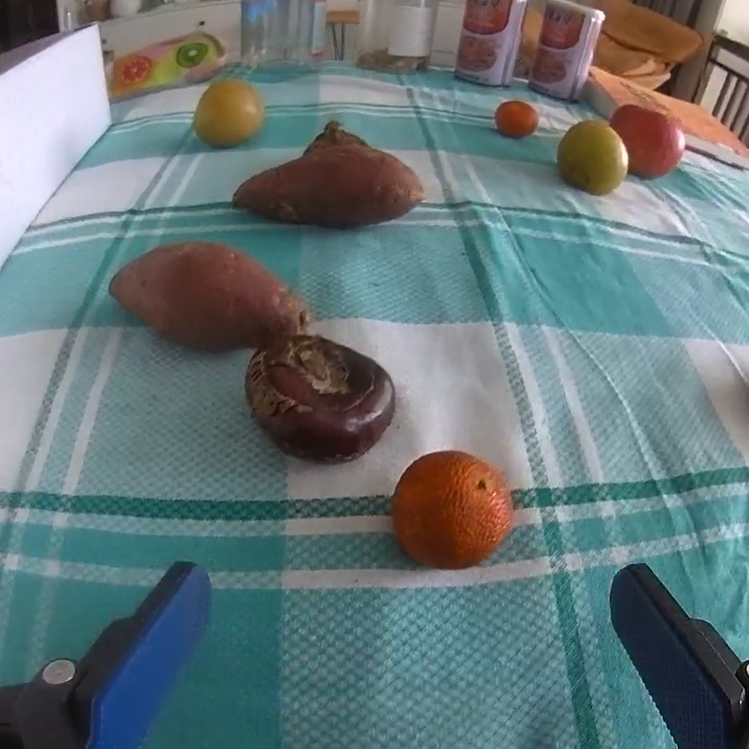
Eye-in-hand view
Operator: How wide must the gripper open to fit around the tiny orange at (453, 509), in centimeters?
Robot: I'd say 3.1cm.
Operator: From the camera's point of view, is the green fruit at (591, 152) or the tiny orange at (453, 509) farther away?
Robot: Farther: the green fruit
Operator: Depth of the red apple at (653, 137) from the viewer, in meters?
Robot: About 0.300m from the camera.
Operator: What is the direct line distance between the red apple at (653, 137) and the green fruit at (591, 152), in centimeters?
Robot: ~9.0cm
